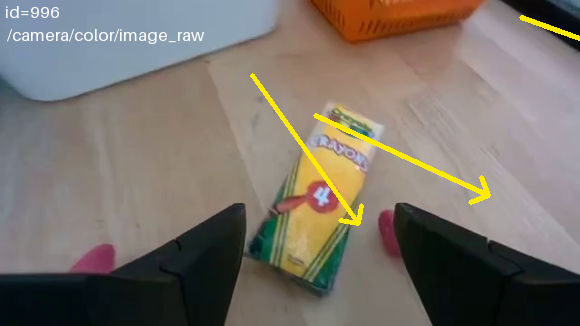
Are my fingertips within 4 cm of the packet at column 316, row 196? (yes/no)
Yes.
